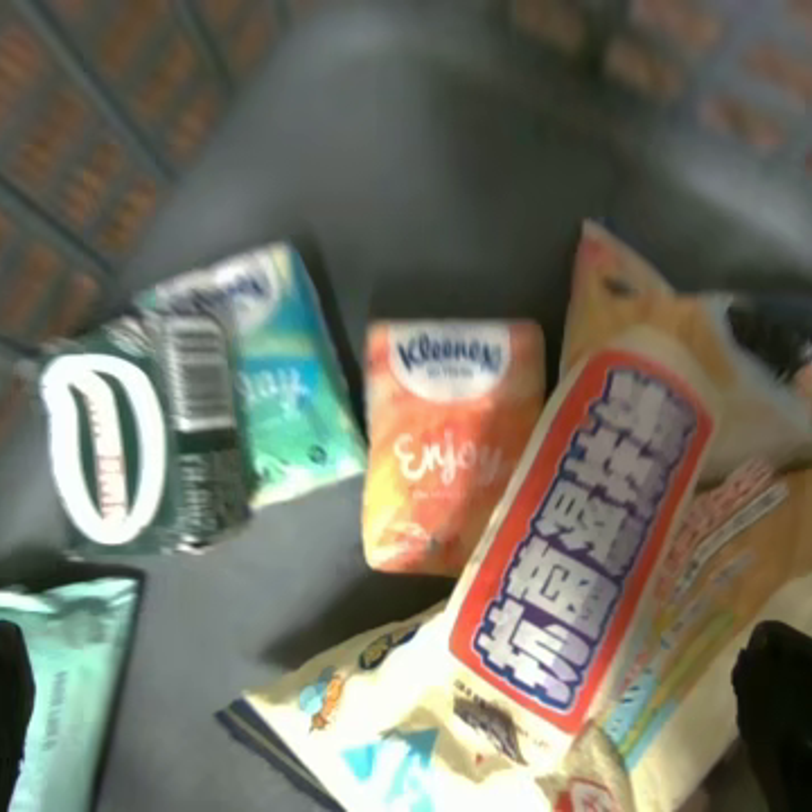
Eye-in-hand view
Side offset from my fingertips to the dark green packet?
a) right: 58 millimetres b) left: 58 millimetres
b) left: 58 millimetres
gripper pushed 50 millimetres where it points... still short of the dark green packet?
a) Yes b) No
a) Yes
